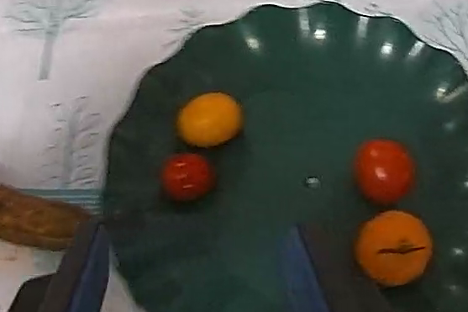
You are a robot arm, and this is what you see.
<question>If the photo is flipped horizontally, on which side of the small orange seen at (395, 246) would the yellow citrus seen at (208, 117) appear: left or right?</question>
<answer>Right</answer>
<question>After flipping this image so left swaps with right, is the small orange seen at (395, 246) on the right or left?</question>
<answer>Left</answer>
